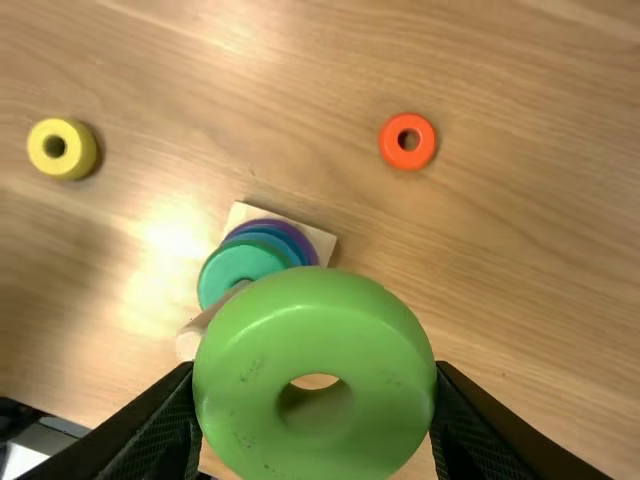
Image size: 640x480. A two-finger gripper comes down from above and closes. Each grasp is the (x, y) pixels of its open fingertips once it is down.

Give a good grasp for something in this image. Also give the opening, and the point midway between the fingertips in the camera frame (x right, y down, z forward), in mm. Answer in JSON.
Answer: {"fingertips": [[62, 192], [77, 108]], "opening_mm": 69, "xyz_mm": [-197, -74, 310]}

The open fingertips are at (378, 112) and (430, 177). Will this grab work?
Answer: Yes

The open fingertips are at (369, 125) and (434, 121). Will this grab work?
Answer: Yes

